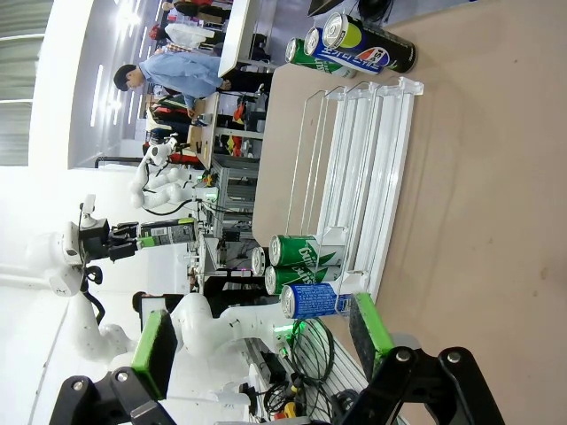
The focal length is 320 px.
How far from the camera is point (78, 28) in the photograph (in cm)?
299.3

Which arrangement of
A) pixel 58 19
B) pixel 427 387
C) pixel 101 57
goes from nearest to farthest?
pixel 427 387
pixel 58 19
pixel 101 57

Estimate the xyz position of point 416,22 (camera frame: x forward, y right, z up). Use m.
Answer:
(0.409, 0.206, 0.306)

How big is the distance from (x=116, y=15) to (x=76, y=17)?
112.4 cm

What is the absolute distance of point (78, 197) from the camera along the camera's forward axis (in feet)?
11.45

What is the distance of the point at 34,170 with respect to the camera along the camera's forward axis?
3221 millimetres

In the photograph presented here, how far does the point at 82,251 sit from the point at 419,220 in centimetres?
67.9

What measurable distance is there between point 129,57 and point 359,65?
6150 millimetres

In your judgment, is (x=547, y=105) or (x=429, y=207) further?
(x=429, y=207)

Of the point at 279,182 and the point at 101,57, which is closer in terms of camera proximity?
the point at 279,182

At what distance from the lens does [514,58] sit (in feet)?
0.88

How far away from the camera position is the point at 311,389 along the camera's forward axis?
3.140ft

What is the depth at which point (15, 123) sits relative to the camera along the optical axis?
299.9cm

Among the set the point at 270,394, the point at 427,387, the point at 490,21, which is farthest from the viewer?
the point at 270,394

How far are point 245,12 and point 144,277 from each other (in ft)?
9.18

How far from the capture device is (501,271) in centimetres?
29.4

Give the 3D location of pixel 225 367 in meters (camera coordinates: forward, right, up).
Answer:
(3.080, -0.615, -1.535)

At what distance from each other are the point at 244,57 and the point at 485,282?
1.82 metres

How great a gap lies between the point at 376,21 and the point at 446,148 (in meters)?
1.89

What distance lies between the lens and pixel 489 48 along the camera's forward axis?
29.7cm

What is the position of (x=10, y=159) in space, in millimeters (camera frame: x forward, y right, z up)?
(3076, -3594, 775)

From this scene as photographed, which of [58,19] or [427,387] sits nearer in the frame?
[427,387]

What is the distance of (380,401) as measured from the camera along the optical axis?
0.08 m
